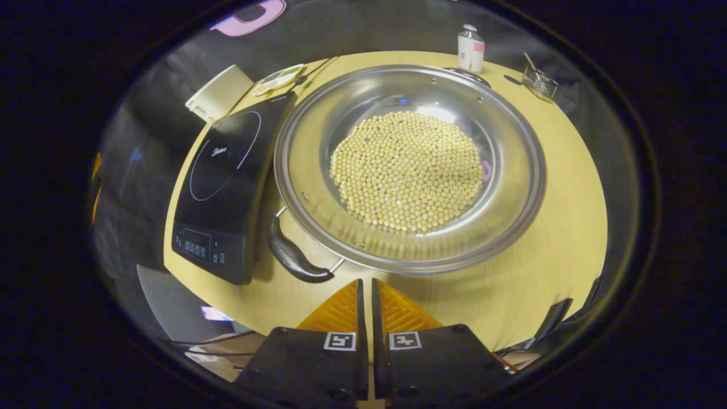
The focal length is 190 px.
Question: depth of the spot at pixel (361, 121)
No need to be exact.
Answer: Roughly 239 mm from the viewpoint.

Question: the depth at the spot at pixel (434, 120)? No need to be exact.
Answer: Roughly 218 mm.

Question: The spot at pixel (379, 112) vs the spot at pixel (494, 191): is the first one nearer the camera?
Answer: No

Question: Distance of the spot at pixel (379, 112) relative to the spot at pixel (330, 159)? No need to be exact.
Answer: They're about 111 mm apart.

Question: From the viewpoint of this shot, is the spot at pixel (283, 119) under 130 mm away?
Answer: No

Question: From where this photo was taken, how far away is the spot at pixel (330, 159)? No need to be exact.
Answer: The camera is 231 mm from the spot at pixel (330, 159).

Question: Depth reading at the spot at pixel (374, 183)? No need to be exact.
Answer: Estimated at 212 mm.

